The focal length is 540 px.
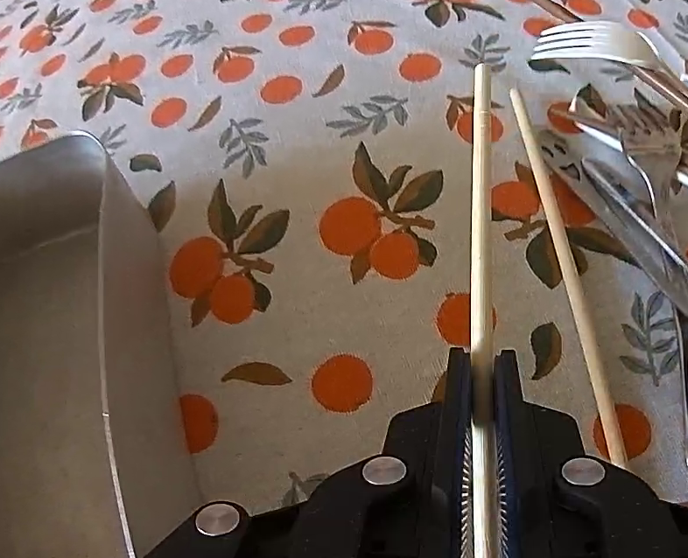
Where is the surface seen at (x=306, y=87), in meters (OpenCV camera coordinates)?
(-0.021, -0.094, 0.257)

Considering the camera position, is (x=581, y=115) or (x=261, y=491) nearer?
(x=261, y=491)

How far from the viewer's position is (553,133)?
0.729 feet

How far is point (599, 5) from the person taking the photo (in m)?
0.266

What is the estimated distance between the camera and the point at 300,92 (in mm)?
256

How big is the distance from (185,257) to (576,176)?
0.553 feet

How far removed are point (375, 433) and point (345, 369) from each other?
25 mm

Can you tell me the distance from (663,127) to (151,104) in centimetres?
26.2

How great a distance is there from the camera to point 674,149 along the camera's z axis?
18.7cm

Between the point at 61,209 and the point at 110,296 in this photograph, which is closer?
the point at 110,296

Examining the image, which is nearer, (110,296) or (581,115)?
(110,296)

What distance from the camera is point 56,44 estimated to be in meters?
0.326

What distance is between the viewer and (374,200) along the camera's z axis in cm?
21.8

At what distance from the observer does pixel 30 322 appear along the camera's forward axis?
0.213 metres

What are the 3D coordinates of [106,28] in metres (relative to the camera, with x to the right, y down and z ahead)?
(-0.176, -0.164, 0.321)

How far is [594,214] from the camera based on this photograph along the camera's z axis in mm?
199

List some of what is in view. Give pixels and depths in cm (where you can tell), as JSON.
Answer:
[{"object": "pale fork", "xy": [598, 44]}, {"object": "pale bamboo chopstick", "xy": [480, 205]}, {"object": "orange-print tablecloth", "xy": [309, 5], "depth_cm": 29.4}, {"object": "empty metal tray", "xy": [4, 338]}]

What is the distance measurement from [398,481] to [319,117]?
197 millimetres
